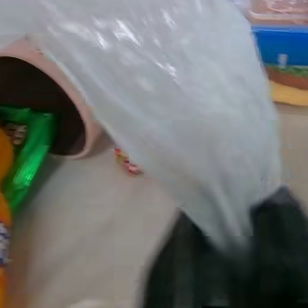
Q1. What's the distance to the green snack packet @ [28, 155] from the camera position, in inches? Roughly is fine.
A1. 9 in.

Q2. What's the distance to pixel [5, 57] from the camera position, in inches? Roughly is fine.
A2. 9 in.

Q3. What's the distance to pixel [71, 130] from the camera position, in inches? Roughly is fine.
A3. 10 in.

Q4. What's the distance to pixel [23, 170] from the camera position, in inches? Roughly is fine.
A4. 9 in.

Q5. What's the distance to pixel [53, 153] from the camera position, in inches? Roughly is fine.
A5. 10 in.

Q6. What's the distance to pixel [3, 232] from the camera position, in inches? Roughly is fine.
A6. 7 in.

